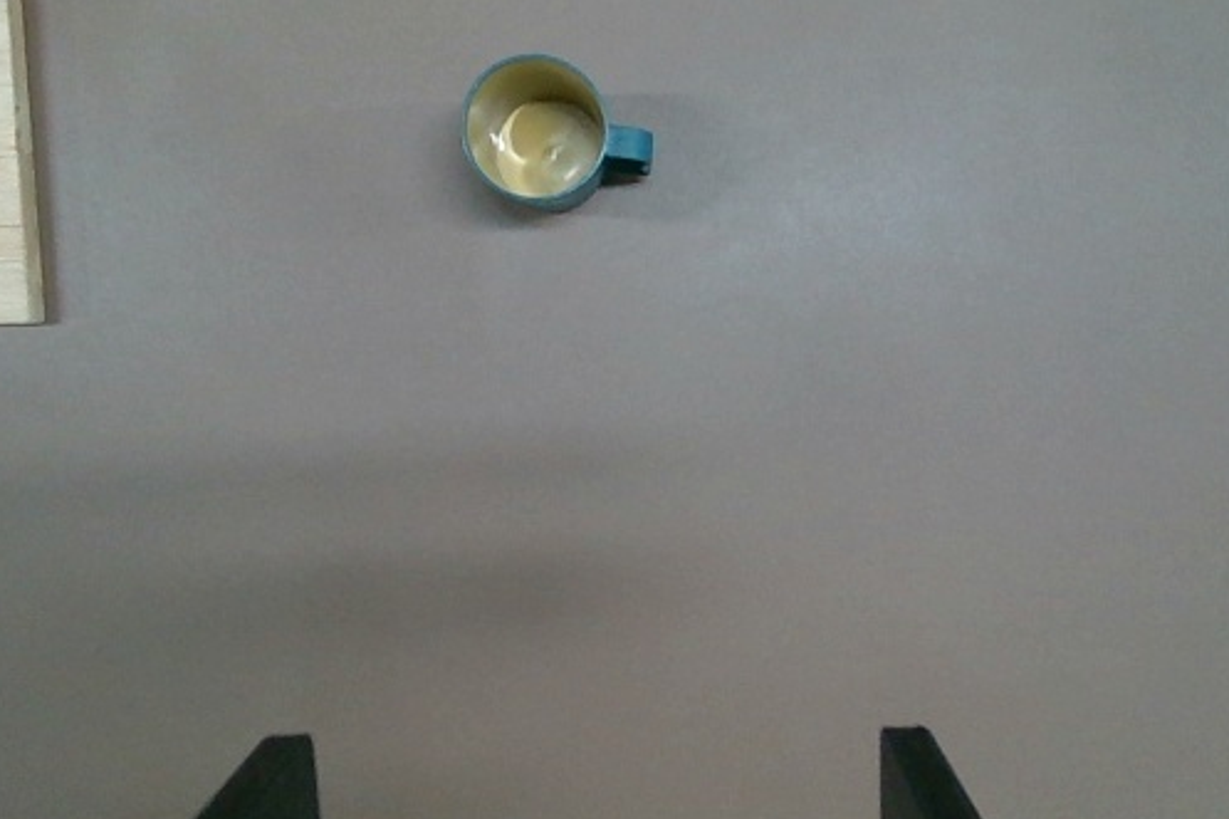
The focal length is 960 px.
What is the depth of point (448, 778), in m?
0.665
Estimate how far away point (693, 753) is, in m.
0.662
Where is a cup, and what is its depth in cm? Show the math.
Location: (542, 142)
Edge pixels: (478, 79), (597, 184)
Size in the image = √((597 − 478)² + (184 − 79)²) = 159 px
True size ≈ 9.4 cm
Distance from the camera = focal length × true size / size in the image = 960 × 9.4 / 159 = 56.8 cm
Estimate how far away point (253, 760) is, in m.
0.153
